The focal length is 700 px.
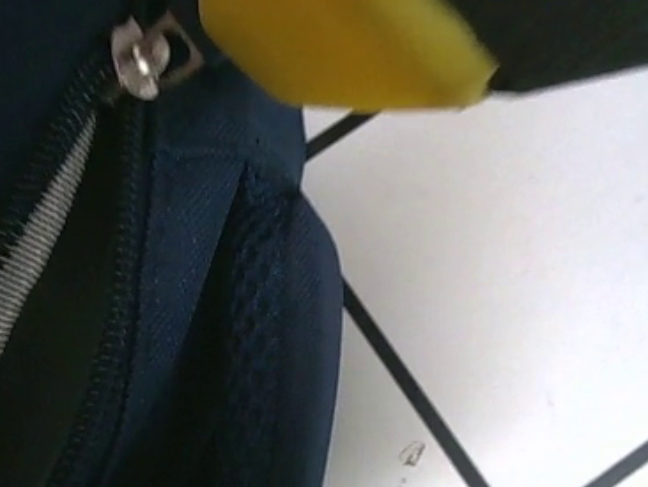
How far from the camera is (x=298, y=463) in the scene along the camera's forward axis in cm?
11.8

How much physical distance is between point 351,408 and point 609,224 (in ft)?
0.240

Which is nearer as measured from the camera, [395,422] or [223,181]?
[223,181]

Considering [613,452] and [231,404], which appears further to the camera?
[613,452]

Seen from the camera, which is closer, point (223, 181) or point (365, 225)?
point (223, 181)

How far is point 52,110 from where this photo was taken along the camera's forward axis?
3.81 inches

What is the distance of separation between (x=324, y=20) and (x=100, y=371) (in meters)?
0.058

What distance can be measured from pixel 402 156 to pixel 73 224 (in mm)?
85

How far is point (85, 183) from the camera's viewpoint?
10.1 cm

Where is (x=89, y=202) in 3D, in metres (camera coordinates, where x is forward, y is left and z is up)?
(0.101, 0.033, 0.006)

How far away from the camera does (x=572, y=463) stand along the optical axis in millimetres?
153

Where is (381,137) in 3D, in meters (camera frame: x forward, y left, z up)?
(0.165, -0.013, 0.024)

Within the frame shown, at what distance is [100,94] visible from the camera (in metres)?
0.100

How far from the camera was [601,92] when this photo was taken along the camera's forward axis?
166 mm

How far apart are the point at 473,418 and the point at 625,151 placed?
0.072 meters

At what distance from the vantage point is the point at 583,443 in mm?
153

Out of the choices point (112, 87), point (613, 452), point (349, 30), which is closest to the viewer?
point (349, 30)

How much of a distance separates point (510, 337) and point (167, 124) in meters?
0.092

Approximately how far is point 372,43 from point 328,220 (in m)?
0.099

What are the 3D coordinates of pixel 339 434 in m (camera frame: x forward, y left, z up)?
(0.154, -0.003, -0.043)

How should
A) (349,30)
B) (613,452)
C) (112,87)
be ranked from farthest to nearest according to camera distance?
(613,452) → (112,87) → (349,30)

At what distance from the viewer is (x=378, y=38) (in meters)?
0.063

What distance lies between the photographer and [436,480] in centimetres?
15.2
